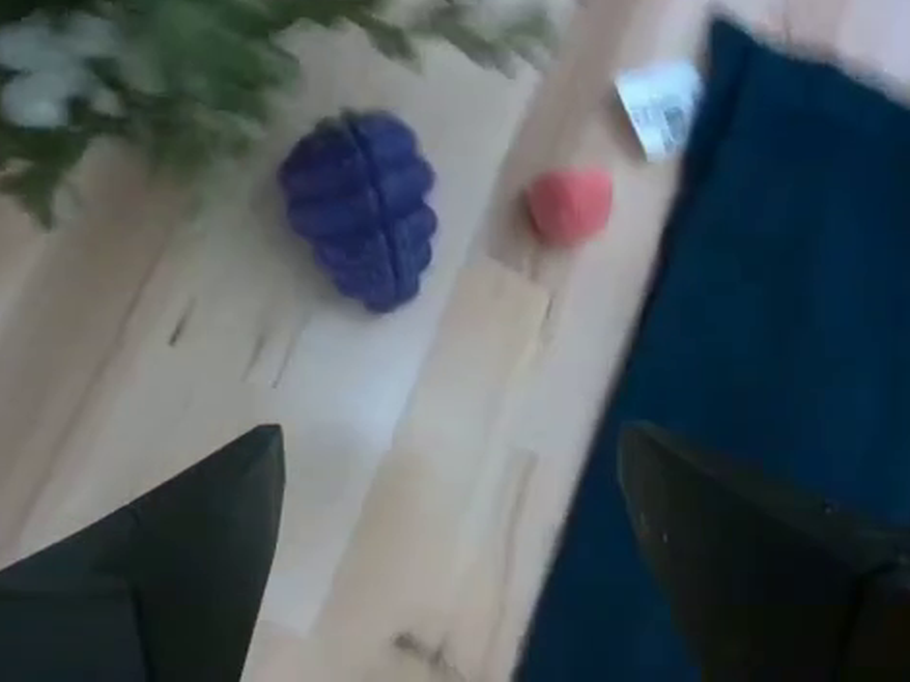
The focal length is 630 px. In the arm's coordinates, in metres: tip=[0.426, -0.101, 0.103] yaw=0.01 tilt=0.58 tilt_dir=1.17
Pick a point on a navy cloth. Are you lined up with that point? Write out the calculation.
Navy cloth: pixel (785, 364)
Spot straight below the gripper: (340, 445)
Gap right in the image: about 0.187 m
Gap up in the image: about 0.034 m
Image right, in the arm's axes = (cos(yaw), sin(yaw)) = (cos(0.01), sin(0.01)) = (1.000, 0.010)
Image up, in the arm's axes = (-sin(yaw), cos(yaw)) = (-0.010, 1.000)
Move = gap right * image right + gap up * image up = 0.187 * (1.000, 0.010) + 0.034 * (-0.010, 1.000) = (0.187, 0.036) m
Goal = tip + move = (0.426, -0.101) + (0.187, 0.036) = (0.613, -0.065) m
Distance to move = sqrt(0.187^2 + 0.036^2) = 0.190 m
Lined up (within 0.02 m)? 0.190 >= 0.02, so no
